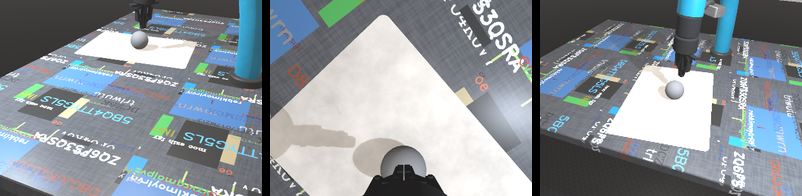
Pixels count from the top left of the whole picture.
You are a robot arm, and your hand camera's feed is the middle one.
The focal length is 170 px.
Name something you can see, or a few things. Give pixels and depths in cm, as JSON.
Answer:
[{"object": "ball", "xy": [403, 158], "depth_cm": 18.3}]

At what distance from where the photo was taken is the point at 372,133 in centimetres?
23.0

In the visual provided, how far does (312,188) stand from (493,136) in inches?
10.59

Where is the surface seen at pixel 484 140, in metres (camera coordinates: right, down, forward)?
(0.115, 0.059, 0.225)

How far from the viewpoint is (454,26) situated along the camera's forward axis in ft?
0.717

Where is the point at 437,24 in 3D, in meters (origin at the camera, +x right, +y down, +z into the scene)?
(0.048, -0.095, 0.219)

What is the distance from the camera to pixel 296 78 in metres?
0.231

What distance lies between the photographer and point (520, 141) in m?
0.223

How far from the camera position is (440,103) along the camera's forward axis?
224 mm

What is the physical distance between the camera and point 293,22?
0.226m

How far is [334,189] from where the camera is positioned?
23.7 centimetres

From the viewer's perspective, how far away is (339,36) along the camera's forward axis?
225mm
